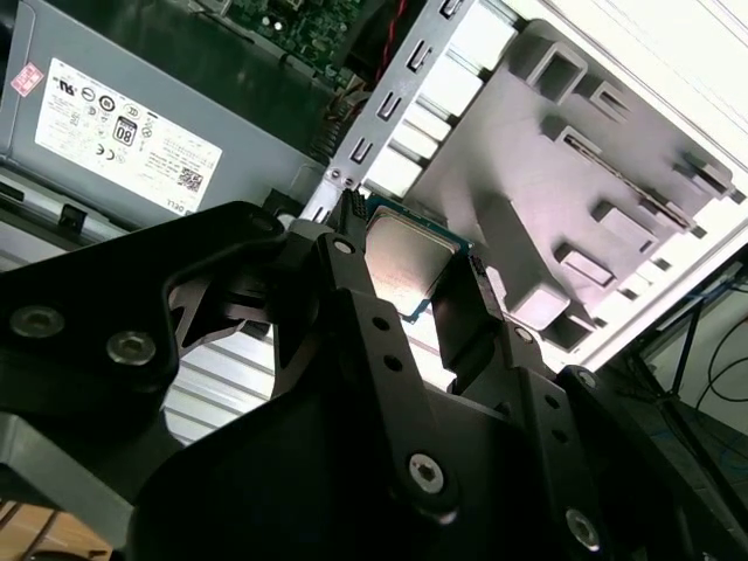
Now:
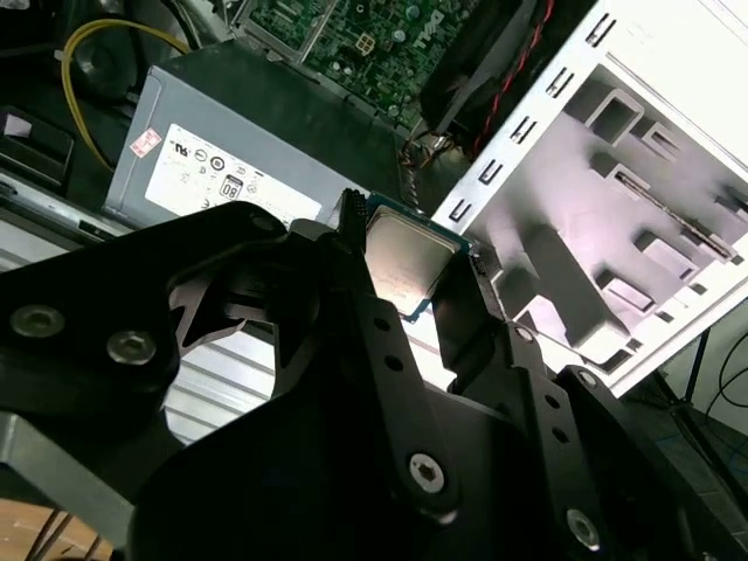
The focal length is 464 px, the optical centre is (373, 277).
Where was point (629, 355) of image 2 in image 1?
[588, 332]
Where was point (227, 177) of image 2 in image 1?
[119, 118]
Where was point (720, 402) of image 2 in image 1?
[710, 396]
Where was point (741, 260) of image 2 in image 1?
[703, 232]
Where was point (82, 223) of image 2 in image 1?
out of view
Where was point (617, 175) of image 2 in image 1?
[566, 139]
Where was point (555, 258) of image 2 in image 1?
[504, 227]
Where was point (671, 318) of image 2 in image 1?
[635, 295]
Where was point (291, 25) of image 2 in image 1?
out of view
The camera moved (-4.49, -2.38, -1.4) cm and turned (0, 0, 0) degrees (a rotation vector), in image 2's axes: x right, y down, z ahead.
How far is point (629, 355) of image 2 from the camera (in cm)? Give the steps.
In image 1: (588, 332)
Lens distortion: small
Corrected for the turn = (588, 332) rotated by (0, 0, 0) degrees = (588, 332)
Disparity in x = 588 - 629 = -41 px
Pixels from centre = 588 - 373 = 215 px
Depth = (focal length * move right - pixels from centre * move ahead) / disparity = (464 * (-4.49) - 215 * (-1.4)) / (-41) = (-2083.36 - (-301)) / (-41) = -1782.36 / (-41) = 43.5 cm
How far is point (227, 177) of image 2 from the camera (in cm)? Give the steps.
In image 1: (119, 118)
Lens distortion: small
Corrected for the turn = (119, 118) rotated by (0, 0, 0) degrees = (119, 118)
Disparity in x = 119 - 227 = -108 px
Pixels from centre = 119 - 373 = -254 px
Depth = (focal length * move right - pixels from centre * move ahead) / disparity = (464 * (-4.49) - (-254) * (-1.4)) / (-108) = (-2083.36 - 355.6) / (-108) = -2438.96 / (-108) = 22.6 cm
